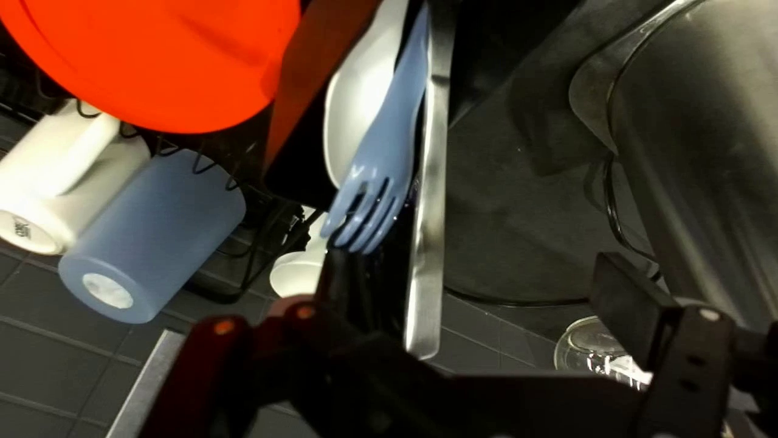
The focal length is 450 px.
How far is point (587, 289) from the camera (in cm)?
50.8
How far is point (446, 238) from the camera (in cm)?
48.1
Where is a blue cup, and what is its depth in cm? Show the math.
Location: (149, 241)
Opposite edges: (89, 306), (217, 166)
Apparent size = sqrt((217 - 89)^2 + (306 - 166)^2) = 190 px
Actual size: about 13.8 cm
Depth = focal length * actual size / apparent size = 450 * 13.8 / 190 = 32.7 cm
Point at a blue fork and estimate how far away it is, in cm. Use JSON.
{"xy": [382, 163], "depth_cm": 16.1}
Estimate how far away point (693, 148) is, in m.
0.218
